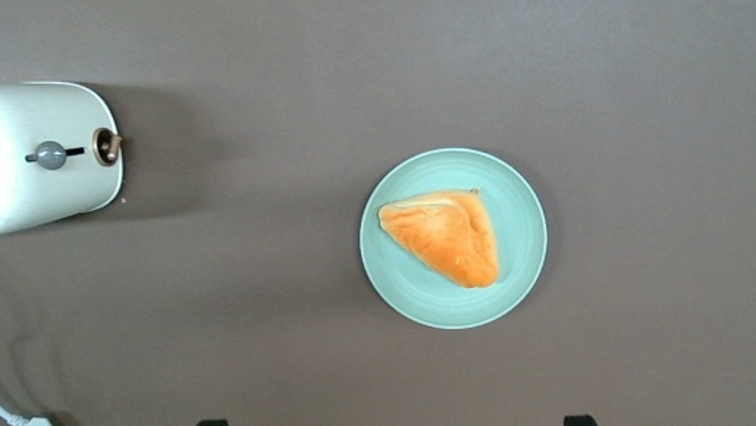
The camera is 24.1 inches above the table.
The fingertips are 18.6 inches off the table.
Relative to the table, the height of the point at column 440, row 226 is 1.8 inches.
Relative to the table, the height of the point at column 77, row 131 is 3.1 inches.
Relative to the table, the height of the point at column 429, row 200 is 0.9 inches.
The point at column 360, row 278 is 0.0 inches above the table.
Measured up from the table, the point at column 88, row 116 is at 2.0 inches.
